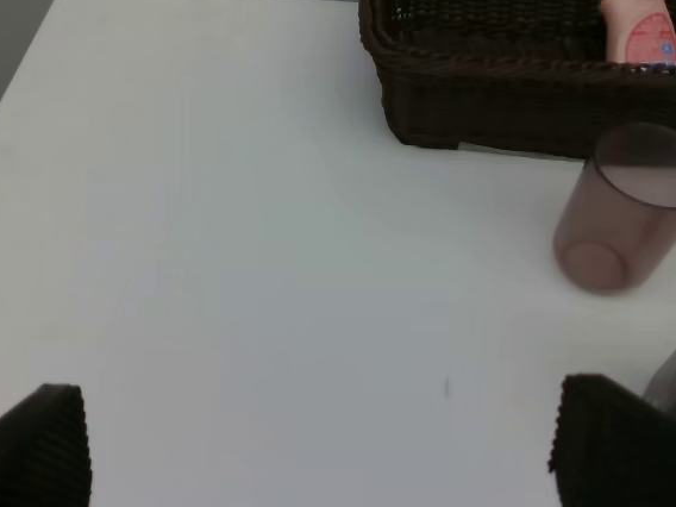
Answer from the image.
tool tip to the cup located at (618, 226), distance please The fingertips are 13.6 in from the cup located at (618, 226).
